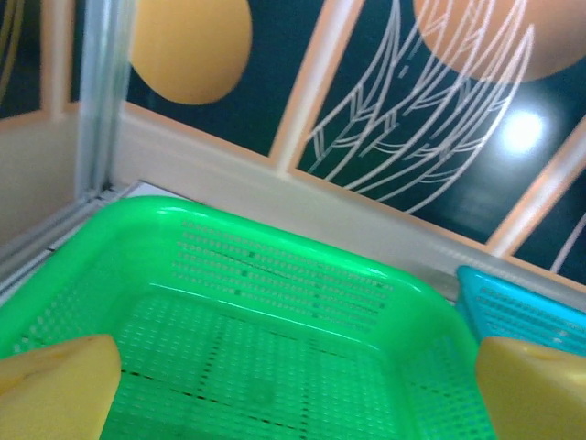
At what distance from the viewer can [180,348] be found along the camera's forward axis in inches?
13.26

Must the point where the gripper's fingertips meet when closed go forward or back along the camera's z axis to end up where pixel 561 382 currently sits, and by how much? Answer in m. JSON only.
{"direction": "back", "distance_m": 0.026}

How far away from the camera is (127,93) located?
0.500 meters

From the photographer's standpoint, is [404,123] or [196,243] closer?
[196,243]

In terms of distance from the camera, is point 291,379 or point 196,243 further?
point 196,243

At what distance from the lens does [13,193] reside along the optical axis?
0.406 m

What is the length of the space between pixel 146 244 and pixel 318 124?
0.889 feet

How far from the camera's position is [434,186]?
1.668ft

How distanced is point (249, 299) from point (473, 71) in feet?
1.249

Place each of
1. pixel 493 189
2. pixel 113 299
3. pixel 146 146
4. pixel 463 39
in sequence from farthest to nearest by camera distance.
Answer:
pixel 146 146, pixel 493 189, pixel 463 39, pixel 113 299

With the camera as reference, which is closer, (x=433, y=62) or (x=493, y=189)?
(x=433, y=62)

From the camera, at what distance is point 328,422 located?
330mm

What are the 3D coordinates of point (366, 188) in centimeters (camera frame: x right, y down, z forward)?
(10.9, -4.9, 52.3)

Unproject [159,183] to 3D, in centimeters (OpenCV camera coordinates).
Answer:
(-20.4, -5.9, 56.0)

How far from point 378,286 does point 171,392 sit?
0.774ft

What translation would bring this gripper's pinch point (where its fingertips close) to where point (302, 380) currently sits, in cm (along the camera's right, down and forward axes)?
(1.0, 12.2, 26.2)

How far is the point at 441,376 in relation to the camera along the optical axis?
357 mm

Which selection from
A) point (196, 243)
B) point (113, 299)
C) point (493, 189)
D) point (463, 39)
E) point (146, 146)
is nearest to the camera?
point (113, 299)

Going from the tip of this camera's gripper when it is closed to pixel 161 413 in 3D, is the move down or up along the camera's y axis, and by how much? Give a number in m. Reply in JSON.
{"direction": "down", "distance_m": 0.117}

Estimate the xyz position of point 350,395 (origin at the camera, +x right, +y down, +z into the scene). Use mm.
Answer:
(59, 174, 362)

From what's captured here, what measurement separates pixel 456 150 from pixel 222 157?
0.325 m

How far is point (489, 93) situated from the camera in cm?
44.5

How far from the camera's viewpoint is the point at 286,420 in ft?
1.038

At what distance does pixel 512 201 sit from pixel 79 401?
1.837ft

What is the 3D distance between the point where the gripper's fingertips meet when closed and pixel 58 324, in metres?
0.236

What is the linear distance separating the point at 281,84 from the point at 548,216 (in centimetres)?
41.6

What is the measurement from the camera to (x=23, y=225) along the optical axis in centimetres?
42.4
